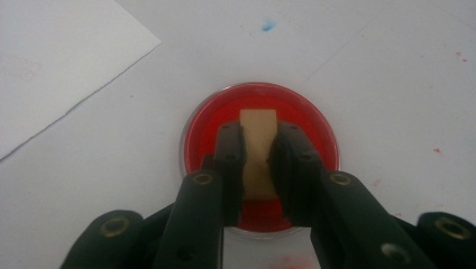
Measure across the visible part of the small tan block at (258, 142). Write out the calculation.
Physical size ≈ 3.7 cm
Edges: (258, 109), (258, 200)
Size in pixels = 200 − 109 = 91 px
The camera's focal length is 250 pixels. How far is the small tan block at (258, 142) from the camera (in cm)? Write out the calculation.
Depth = focal length × physical size / size in pixels = 250 × 3.7 / 91 = 10.2 cm
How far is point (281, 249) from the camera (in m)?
0.12
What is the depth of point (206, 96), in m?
0.14
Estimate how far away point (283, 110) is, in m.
0.13
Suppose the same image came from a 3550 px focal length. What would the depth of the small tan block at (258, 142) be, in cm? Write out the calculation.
Depth = focal length × physical size / size in pixels = 3550 × 3.7 / 91 = 144.3 cm
